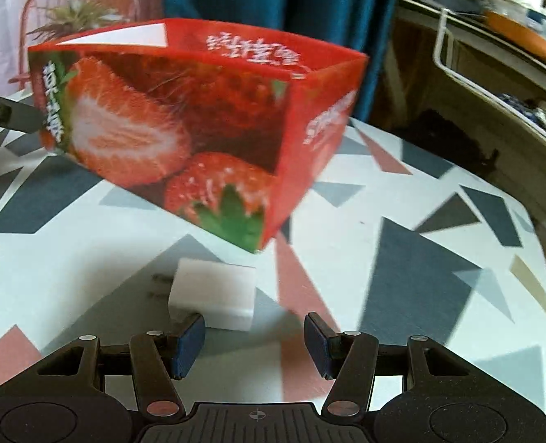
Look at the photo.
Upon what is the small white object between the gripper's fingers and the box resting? The patterned tabletop.
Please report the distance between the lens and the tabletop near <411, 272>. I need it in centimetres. Looks like 23.4 cm.
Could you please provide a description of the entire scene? A red box decorated with pictures of strawberries stands on a table covered with a geometric pattern of grey, white and reddish shapes. A small white object resembling a plug charger lies in front of the box, near the black fingers of a gripper at the bottom of the view. Teal fabric and a metal frame are visible in the background.
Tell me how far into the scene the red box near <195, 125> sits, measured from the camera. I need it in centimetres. Somewhere near 17.7 cm.
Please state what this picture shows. The picture shows a black gripper positioned near a small white plug-like object and a red strawberry-printed box on a table with a geometric pattern.
